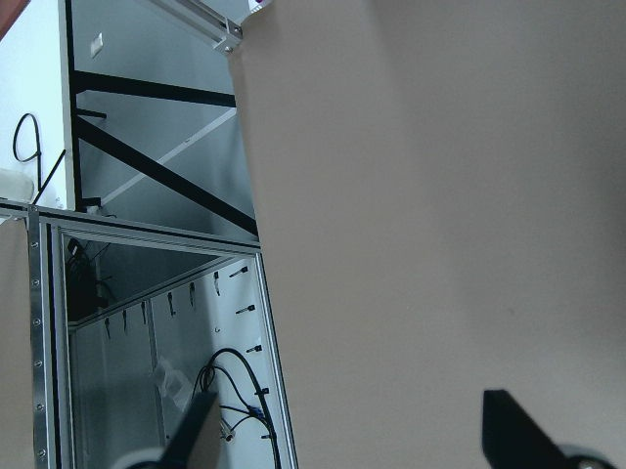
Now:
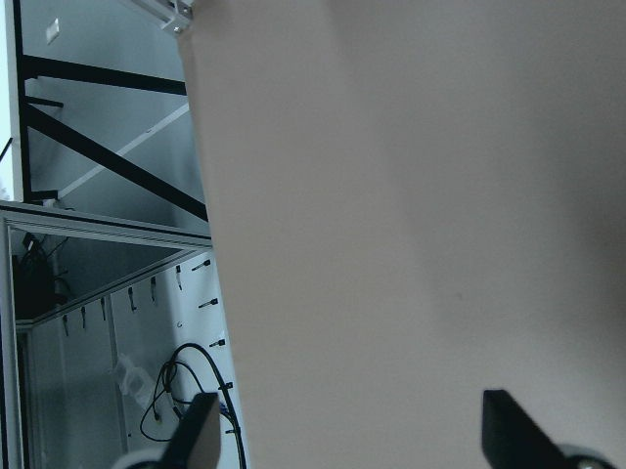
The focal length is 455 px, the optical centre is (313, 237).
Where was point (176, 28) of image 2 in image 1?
[227, 47]
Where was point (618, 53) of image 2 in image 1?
out of view
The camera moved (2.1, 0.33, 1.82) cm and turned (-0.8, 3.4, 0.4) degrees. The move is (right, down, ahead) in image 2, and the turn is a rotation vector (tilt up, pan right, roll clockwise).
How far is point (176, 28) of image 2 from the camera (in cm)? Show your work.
Same point in image 1: (227, 47)
Lens distortion: small
With the camera's turn undone = (227, 47) rotated by (0.8, -3.4, -0.4) degrees = (197, 38)
Parallax in x = 197 - 176 = 21 px
Pixels from centre = 197 - 313 = -116 px
Depth = (focal length * move right - pixels from centre * move ahead) / parallax = (455 * 2.1 - (-116) * 1.82) / 21 = (955.5 - (-211.12)) / 21 = 1166.62 / 21 = 55.6 cm
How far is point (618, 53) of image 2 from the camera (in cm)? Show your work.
Same point in image 1: out of view, so can't triangulate
Estimated depth ≈ 32.8 cm
